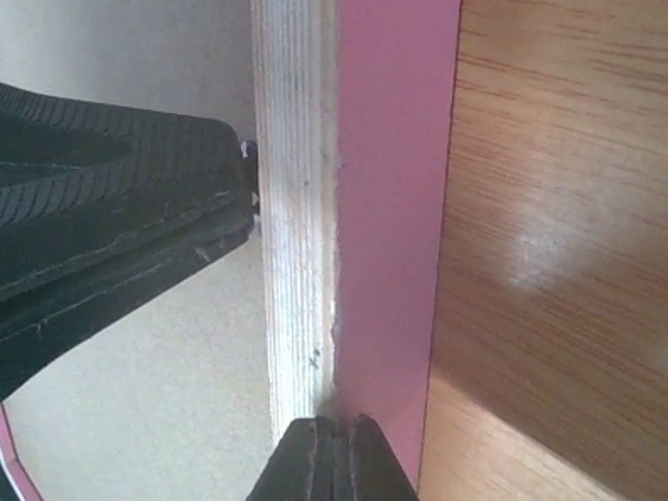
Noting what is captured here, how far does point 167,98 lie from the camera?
0.119 meters

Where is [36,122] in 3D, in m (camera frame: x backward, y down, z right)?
(-0.098, -0.019, -0.045)

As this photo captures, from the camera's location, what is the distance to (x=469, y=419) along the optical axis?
0.102 m

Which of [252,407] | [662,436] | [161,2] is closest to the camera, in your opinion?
[662,436]

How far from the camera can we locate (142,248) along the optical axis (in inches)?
3.63

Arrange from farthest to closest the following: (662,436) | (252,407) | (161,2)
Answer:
1. (252,407)
2. (161,2)
3. (662,436)

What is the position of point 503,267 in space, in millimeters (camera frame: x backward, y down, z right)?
(-87, 2, 22)

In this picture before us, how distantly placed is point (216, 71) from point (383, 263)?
0.044 m

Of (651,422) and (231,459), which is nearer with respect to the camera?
(651,422)

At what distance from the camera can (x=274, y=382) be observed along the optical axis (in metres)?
0.096

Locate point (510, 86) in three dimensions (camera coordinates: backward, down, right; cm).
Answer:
(-7.6, -1.9, 2.0)

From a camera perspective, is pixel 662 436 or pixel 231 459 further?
pixel 231 459

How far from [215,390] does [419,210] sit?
0.077m

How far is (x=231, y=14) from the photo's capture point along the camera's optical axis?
0.095m

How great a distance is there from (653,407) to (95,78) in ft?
0.403

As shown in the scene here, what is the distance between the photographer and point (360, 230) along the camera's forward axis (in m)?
0.077

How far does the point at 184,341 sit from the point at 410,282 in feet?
0.246

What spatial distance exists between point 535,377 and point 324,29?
0.174 feet

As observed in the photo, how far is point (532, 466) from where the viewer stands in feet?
0.311

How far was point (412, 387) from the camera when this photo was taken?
0.334ft

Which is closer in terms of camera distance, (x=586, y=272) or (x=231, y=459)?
(x=586, y=272)

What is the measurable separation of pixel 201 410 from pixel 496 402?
7.9 cm

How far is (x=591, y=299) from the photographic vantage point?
7.8 cm
